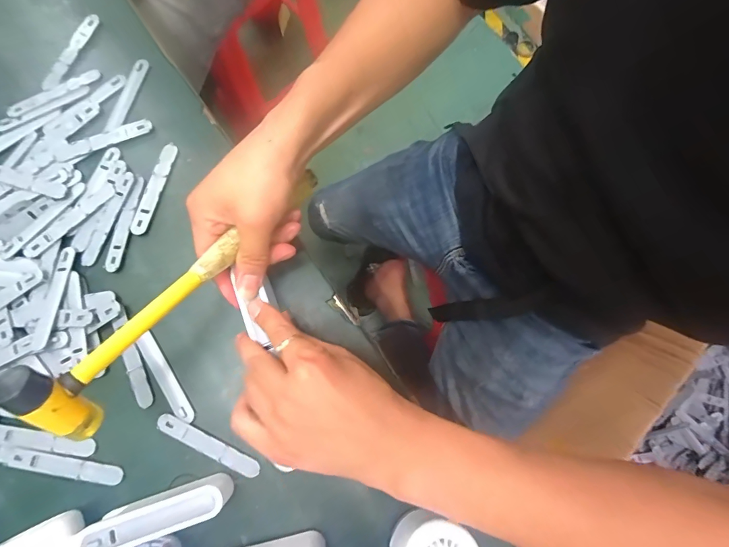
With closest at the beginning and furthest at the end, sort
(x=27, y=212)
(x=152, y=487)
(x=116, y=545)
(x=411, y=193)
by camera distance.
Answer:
(x=116, y=545)
(x=152, y=487)
(x=27, y=212)
(x=411, y=193)

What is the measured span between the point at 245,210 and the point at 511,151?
295mm

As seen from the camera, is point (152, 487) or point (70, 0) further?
point (70, 0)

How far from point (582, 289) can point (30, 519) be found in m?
0.528

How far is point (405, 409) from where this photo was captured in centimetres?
25.1

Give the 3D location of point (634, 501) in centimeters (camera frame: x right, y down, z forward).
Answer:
(16.4, 13.9, 23.4)

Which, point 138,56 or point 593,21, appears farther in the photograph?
point 138,56

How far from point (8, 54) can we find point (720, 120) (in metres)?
0.676

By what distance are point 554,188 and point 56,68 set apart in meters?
0.520

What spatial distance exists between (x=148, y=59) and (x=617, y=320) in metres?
0.569

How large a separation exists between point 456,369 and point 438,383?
49 millimetres

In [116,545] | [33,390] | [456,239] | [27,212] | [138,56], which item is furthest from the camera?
[456,239]

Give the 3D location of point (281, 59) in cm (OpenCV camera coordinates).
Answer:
(-28.0, -72.0, 129.3)

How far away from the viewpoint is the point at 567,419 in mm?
556

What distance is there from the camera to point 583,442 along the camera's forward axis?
0.530 m

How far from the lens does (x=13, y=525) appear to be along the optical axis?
0.304 metres

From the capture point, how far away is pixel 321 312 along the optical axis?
351 millimetres

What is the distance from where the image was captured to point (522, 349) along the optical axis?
0.474 m

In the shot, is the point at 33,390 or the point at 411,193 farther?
the point at 411,193

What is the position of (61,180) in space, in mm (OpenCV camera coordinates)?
(-287, -88, 360)

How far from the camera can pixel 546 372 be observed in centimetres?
48.5

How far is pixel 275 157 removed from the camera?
0.284 meters

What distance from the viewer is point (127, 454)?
32.4 centimetres
